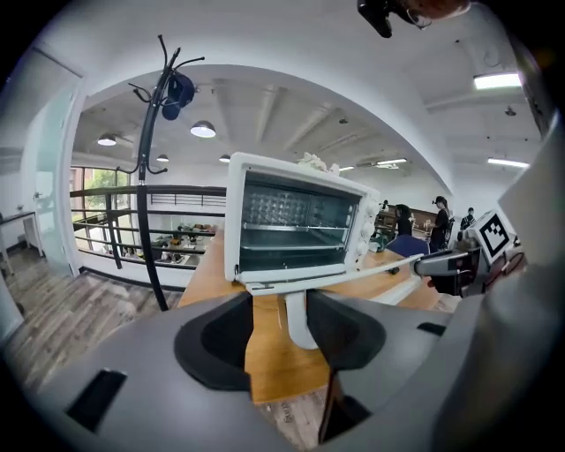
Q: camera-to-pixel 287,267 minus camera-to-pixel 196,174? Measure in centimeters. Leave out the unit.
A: -489.0
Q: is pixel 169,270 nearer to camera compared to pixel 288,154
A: Yes
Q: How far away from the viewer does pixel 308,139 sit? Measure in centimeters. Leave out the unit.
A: 431.7
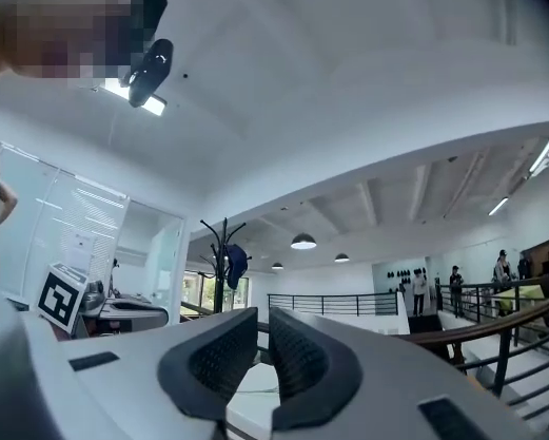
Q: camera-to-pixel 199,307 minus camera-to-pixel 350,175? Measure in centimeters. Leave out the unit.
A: 68.2
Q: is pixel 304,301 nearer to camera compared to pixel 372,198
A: No
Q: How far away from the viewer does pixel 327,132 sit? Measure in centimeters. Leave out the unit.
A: 141.4
